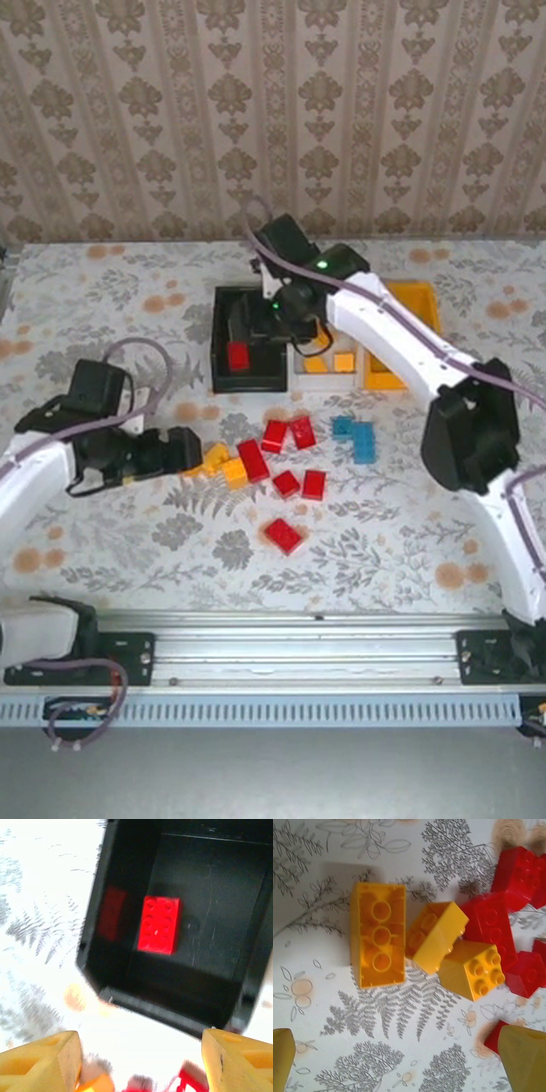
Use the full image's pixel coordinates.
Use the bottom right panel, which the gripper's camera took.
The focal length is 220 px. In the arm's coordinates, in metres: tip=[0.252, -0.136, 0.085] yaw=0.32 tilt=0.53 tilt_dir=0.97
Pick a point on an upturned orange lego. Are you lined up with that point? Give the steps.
Upturned orange lego: pixel (377, 935)
Where the gripper would land: (352, 991)
Offset right in the image ≈ 0.012 m
Offset up in the image ≈ 0.040 m
Image right, in the arm's axes = (cos(yaw), sin(yaw)) = (cos(0.32), sin(0.32)) = (0.949, 0.315)
Image up, in the arm's axes = (-sin(yaw), cos(yaw)) = (-0.315, 0.949)
Move = offset right × image right + offset up × image up = 0.012 × (0.949, 0.315) + 0.040 × (-0.315, 0.949) = (-0.001, 0.042) m
New position = tip + move = (0.252, -0.136) + (-0.001, 0.042) = (0.251, -0.094) m
Distance to move = √((-0.001)² + 0.042²) = 0.042 m
Lined up (within 0.02 m)? 0.042 ≥ 0.02, so no
